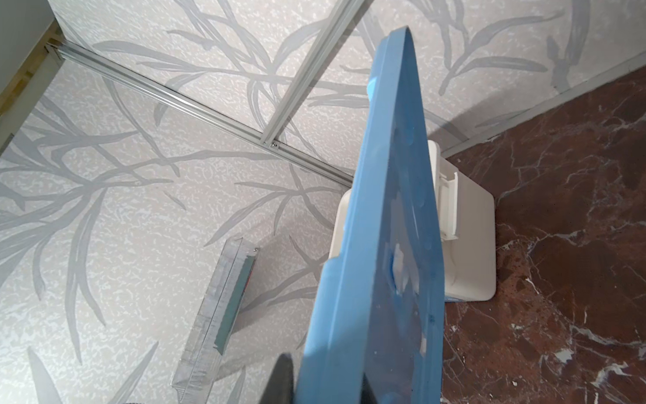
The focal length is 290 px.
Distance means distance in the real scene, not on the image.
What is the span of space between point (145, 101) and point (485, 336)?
0.951 metres

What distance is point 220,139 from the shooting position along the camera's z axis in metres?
0.882

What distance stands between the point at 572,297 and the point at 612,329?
5.1cm

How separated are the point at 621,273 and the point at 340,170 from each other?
722mm

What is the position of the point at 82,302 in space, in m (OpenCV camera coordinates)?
(-0.559, 0.218, 0.671)

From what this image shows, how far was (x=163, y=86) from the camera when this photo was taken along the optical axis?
81.2 cm

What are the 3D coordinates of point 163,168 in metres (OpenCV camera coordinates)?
(-0.442, -0.086, 0.800)

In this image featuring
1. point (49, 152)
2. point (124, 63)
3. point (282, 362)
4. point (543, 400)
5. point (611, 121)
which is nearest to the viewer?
point (282, 362)

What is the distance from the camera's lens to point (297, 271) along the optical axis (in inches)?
35.49

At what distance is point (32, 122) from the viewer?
27.38 inches

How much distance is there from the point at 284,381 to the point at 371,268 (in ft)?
0.123

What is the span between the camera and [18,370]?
0.603 meters

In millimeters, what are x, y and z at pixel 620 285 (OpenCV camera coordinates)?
(354, 93, 367)

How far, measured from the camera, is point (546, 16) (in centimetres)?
43.9

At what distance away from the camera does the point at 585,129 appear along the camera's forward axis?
18.14 inches

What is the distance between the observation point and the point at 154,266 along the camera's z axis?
74.6cm

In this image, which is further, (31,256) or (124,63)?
(124,63)

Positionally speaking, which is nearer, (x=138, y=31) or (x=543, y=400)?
(x=543, y=400)

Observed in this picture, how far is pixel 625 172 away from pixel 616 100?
0.360 feet

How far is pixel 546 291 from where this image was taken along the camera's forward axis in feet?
1.425

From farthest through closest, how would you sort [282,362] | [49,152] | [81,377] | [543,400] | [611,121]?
[49,152]
[81,377]
[611,121]
[543,400]
[282,362]

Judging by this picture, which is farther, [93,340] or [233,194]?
[233,194]

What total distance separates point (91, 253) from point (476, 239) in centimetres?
83.4
